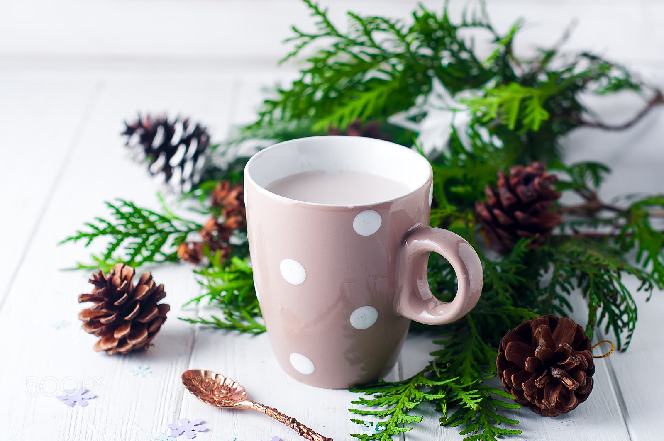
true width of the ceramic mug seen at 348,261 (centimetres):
9
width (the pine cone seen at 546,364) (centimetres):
4
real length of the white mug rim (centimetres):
9
